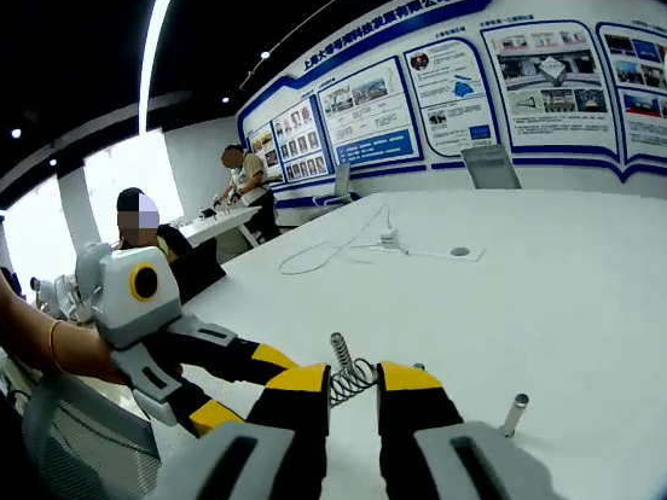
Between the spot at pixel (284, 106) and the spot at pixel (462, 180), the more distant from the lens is the spot at pixel (284, 106).
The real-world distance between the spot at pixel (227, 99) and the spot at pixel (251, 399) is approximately 4.66 m.
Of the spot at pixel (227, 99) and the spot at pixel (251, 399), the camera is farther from the spot at pixel (227, 99).
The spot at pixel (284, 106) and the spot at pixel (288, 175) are 1.11 m apart.
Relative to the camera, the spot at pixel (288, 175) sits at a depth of 3.89 m.
